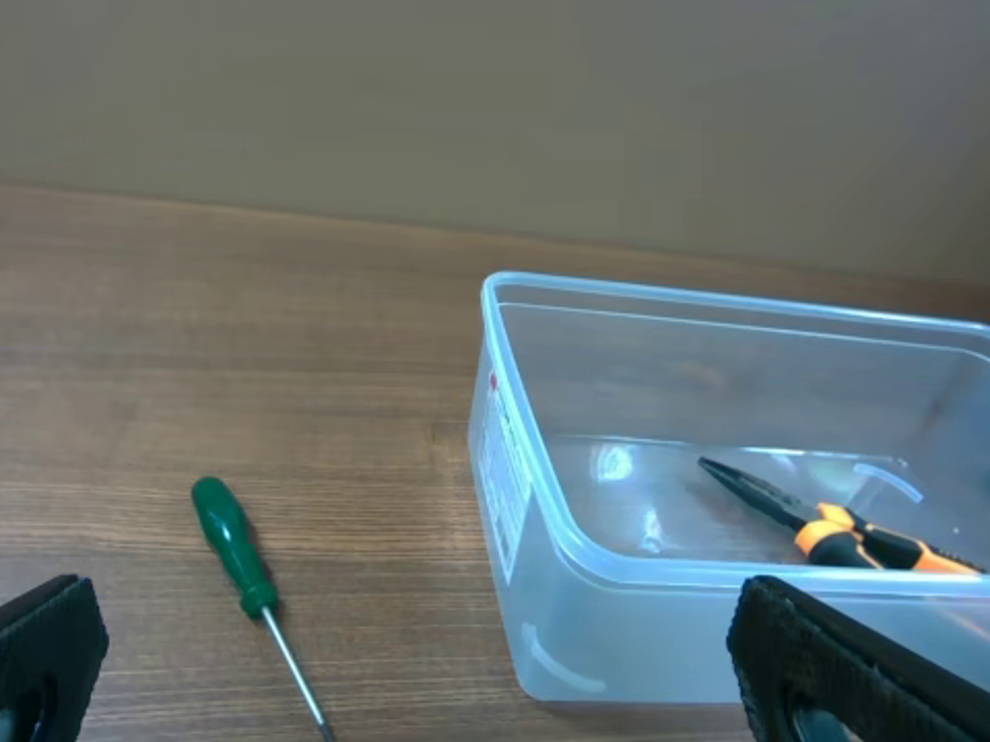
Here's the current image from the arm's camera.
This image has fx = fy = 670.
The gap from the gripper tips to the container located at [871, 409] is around 41.1 centimetres.
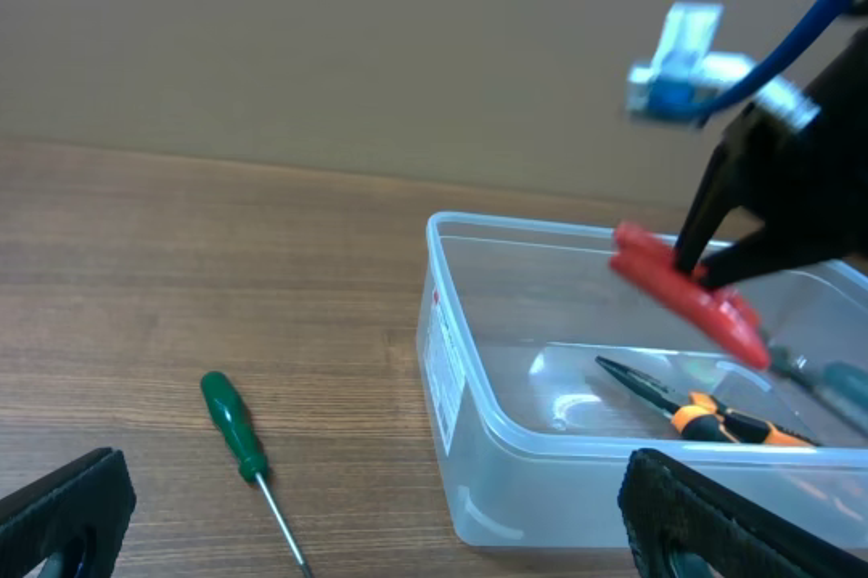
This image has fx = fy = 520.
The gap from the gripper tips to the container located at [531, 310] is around 30.3 centimetres.
